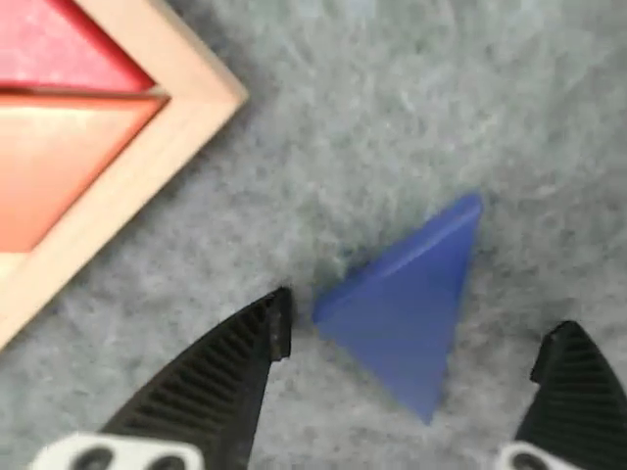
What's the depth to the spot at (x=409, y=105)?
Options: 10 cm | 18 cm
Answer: 10 cm
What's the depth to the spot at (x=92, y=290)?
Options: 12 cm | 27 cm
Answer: 12 cm
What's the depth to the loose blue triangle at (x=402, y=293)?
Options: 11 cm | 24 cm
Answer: 11 cm
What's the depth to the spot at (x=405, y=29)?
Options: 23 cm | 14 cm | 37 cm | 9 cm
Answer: 9 cm
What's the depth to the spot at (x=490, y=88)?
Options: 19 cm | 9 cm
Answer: 9 cm
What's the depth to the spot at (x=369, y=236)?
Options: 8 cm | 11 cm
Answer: 11 cm
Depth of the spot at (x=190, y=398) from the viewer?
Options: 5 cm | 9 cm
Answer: 9 cm
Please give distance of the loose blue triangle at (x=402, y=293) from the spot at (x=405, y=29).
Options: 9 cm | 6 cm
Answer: 6 cm
